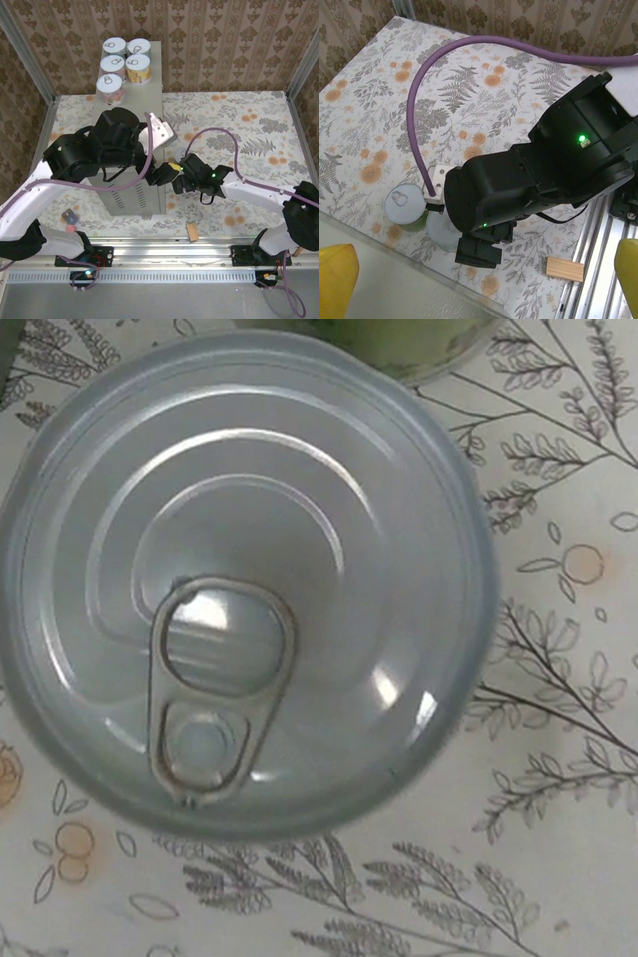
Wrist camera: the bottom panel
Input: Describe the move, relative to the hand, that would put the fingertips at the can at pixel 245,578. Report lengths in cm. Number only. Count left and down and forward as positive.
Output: +0.6, -2.1, +2.3
